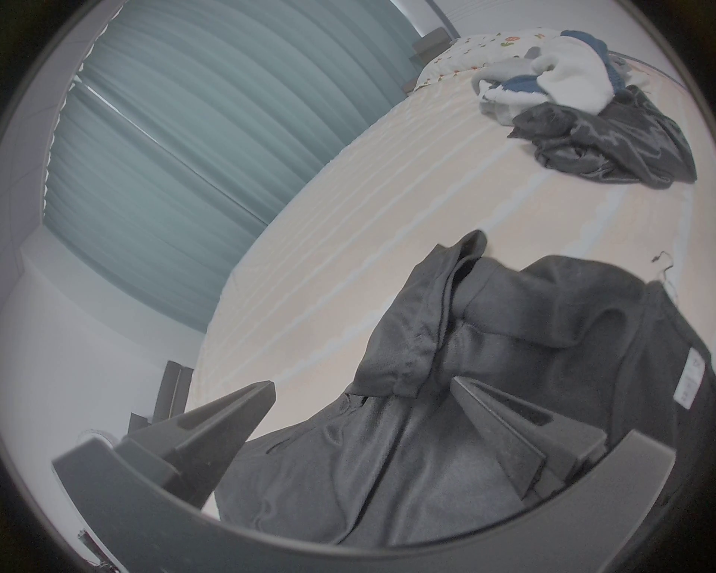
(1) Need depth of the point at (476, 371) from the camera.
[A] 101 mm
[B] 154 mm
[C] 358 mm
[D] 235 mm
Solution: A
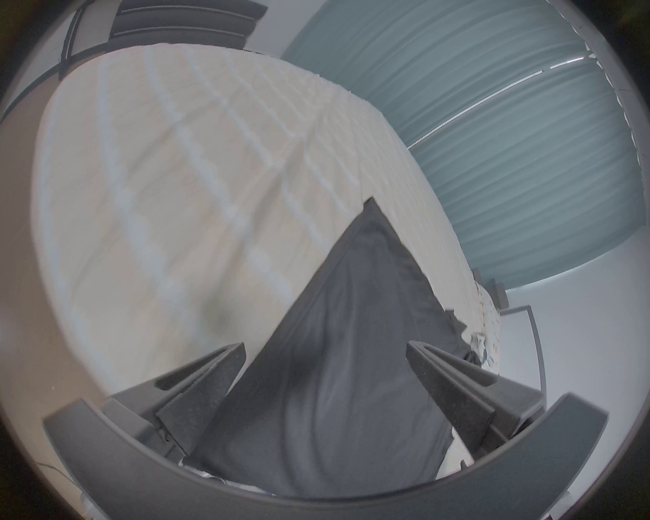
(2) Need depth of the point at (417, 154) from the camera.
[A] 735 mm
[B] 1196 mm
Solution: B
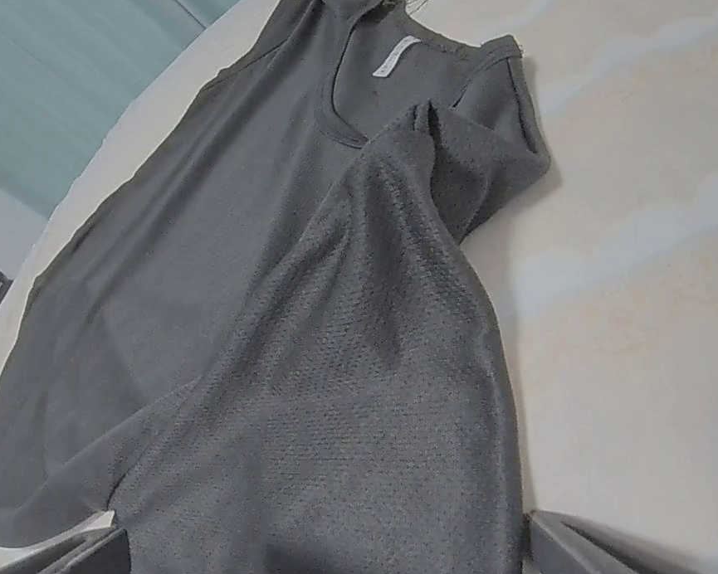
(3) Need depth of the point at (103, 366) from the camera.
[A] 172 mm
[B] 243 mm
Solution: B
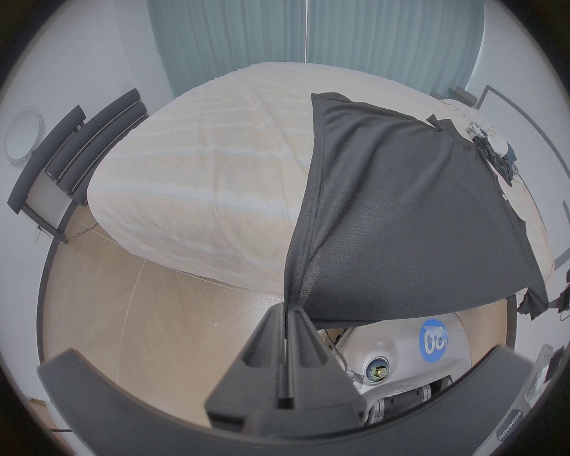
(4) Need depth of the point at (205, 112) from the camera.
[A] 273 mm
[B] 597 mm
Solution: A
